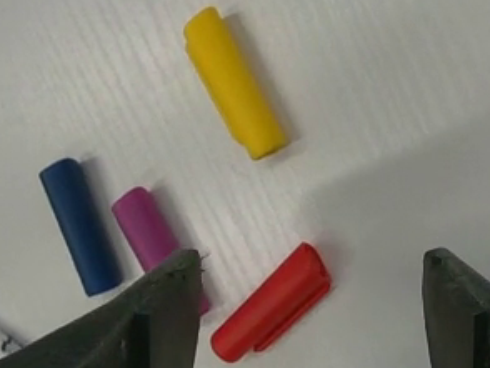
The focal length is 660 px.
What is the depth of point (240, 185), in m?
0.187
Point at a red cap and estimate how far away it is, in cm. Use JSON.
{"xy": [272, 300], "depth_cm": 18.0}
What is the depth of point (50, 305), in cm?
21.2
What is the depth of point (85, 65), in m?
0.196
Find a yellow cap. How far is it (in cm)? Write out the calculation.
Location: (234, 82)
Opposite edges: (196, 16), (268, 154)
Size in pixels = √((268 - 196)² + (154 - 16)²) = 156 px
True size ≈ 4.2 cm
Depth = focal length · true size / size in pixels = 660 · 4.2 / 156 = 17.8 cm
